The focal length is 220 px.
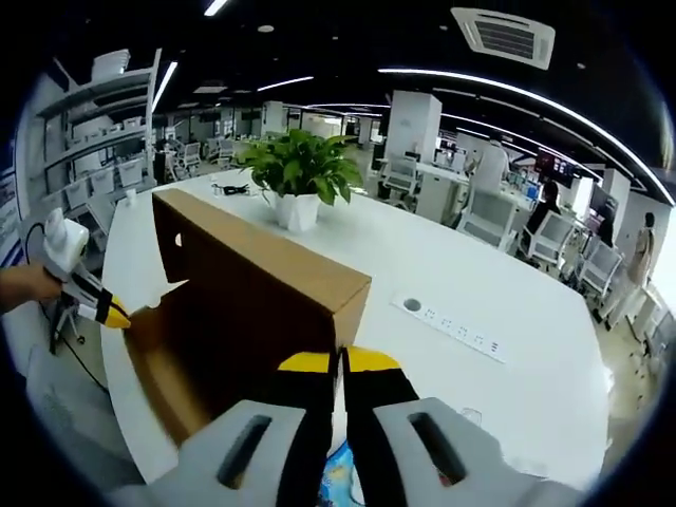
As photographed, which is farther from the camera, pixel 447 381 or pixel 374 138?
pixel 374 138

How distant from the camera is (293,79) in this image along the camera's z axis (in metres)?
4.33

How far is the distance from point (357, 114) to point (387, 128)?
1.02 meters

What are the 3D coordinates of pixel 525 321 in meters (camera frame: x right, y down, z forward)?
(0.489, 0.188, 0.410)

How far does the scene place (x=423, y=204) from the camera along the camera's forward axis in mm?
2989

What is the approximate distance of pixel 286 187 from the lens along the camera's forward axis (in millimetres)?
616

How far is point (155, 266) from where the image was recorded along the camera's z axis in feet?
1.50

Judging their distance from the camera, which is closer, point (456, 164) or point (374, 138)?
point (456, 164)

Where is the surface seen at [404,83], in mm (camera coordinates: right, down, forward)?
(1560, -4008, 4115)

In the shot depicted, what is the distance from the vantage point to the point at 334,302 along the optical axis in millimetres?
91

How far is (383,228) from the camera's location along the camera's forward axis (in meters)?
0.81

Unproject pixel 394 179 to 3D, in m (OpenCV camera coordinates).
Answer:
(0.829, -1.069, 3.164)

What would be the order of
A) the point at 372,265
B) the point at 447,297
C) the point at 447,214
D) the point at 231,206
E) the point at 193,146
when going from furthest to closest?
1. the point at 193,146
2. the point at 447,214
3. the point at 231,206
4. the point at 372,265
5. the point at 447,297

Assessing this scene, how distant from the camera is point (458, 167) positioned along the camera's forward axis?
14.336ft

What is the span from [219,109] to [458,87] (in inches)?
256.43

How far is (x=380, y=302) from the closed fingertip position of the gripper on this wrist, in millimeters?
349

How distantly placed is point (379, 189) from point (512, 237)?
242.2 cm

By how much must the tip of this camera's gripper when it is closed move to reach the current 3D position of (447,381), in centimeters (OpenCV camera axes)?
(16.9, 16.5, 16.6)

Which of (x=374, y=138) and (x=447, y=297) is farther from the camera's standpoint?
(x=374, y=138)

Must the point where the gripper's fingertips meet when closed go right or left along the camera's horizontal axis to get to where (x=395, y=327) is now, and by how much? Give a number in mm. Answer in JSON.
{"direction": "right", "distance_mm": 97}

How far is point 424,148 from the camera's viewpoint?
468.7 cm

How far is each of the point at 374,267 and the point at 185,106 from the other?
7.37m

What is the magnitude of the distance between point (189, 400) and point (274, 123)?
6932 mm

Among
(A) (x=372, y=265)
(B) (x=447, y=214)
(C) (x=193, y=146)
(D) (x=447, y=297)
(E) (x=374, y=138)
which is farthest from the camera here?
(E) (x=374, y=138)

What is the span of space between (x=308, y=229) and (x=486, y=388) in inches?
25.96

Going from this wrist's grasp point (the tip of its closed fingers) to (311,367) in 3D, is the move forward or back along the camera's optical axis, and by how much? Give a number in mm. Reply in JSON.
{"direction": "back", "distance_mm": 42}

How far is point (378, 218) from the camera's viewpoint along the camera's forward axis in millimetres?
894
